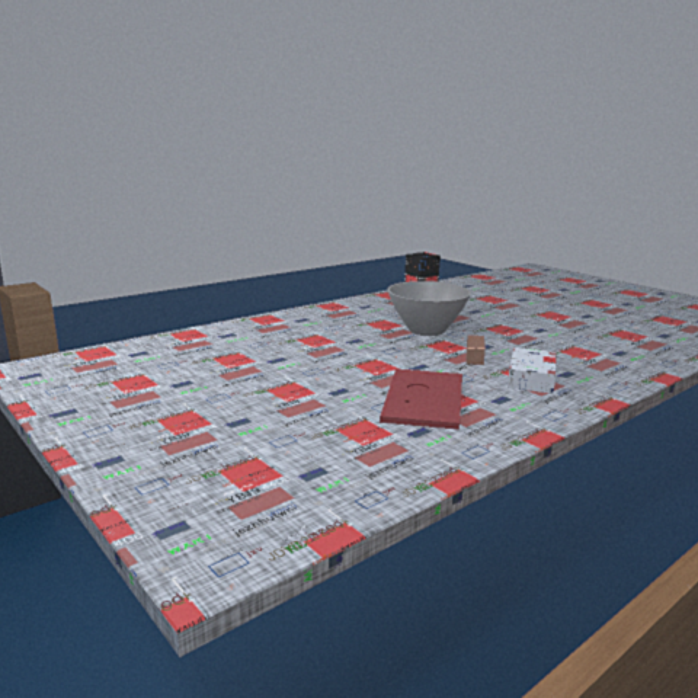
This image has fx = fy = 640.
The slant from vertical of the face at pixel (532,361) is 90°.
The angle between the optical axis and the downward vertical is 71°.
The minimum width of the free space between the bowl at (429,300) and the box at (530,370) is 169 mm.
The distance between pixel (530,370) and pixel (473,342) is 164 mm.
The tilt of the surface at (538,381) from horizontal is 90°.
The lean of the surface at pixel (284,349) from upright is 90°.
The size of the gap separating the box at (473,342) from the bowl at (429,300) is 71 mm.
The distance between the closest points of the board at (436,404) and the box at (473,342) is 80 mm.
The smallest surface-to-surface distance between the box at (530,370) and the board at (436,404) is 77 mm.
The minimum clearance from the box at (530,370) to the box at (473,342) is 50 mm.
